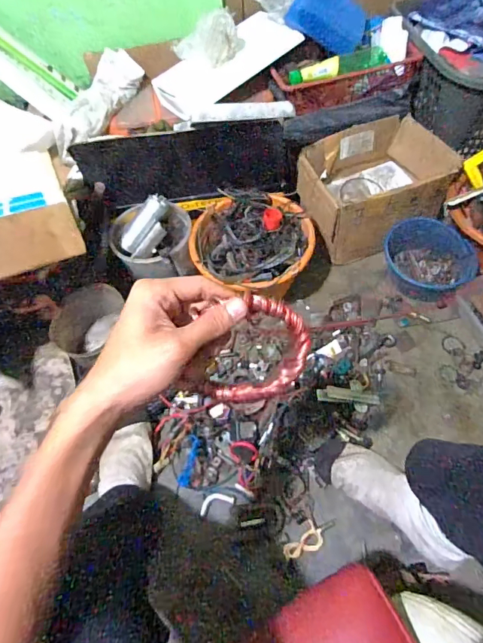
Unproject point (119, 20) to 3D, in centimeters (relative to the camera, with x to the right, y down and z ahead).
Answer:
(-29.0, -72.0, 89.7)

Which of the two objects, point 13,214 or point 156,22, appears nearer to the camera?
point 13,214

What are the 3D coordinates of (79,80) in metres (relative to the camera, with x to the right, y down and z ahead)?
(-0.413, -0.620, 0.986)

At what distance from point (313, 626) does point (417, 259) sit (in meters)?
0.723

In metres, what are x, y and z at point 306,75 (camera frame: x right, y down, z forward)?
(0.144, -0.554, 0.858)

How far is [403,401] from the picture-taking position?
0.839 m

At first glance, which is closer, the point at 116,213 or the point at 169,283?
the point at 169,283

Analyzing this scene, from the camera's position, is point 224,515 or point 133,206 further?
point 133,206

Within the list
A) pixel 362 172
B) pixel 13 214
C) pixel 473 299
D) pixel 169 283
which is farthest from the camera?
pixel 362 172

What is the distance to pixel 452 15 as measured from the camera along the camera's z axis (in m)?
0.918

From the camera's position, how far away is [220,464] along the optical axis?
2.654ft

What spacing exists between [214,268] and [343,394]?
33.8cm

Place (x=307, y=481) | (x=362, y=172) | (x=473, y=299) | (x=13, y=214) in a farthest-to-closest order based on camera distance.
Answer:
(x=362, y=172) → (x=473, y=299) → (x=307, y=481) → (x=13, y=214)

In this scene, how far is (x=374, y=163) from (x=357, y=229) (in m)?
0.213

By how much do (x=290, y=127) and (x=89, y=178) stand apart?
46.4 cm

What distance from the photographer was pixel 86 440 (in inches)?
11.74

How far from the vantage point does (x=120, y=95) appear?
3.077 ft

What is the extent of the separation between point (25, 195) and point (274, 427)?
0.588 meters

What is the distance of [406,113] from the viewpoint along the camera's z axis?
0.938 meters

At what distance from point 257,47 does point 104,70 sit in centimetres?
36.9

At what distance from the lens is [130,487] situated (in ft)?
2.379

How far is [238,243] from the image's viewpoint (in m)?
0.826

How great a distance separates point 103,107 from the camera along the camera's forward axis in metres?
0.864
